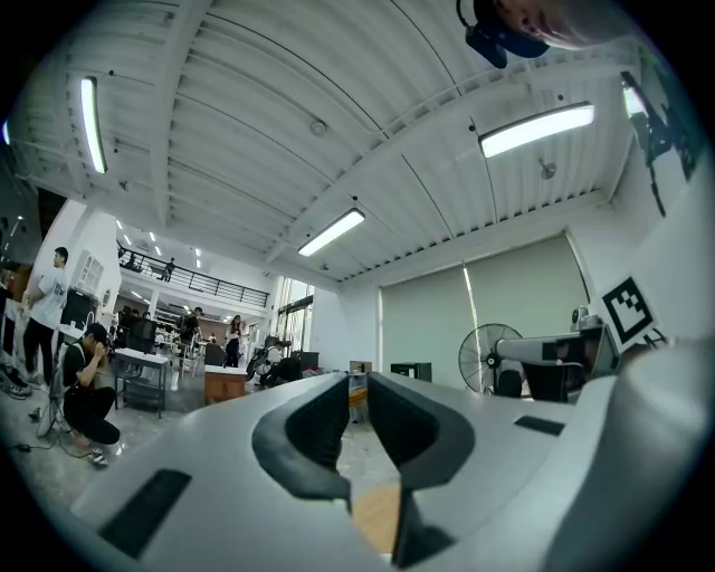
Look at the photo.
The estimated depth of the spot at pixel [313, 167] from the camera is 1.49 meters.
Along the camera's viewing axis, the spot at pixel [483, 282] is 2.29 meters out.
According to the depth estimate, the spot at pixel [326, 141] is 1.24 meters from the camera.
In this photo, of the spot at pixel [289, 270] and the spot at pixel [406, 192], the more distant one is the spot at pixel [289, 270].
